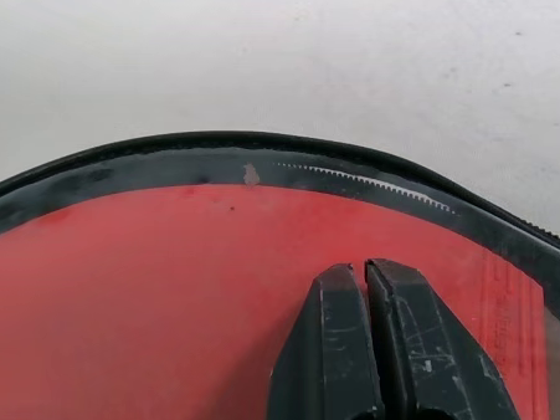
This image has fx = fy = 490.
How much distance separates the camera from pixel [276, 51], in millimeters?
about 189 mm
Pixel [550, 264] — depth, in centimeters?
about 10.3 cm
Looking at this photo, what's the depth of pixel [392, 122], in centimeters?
about 15.8 cm
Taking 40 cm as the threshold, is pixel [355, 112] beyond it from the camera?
nope
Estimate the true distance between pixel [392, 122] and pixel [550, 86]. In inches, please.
about 2.2 in
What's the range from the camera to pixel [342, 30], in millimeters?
about 192 mm
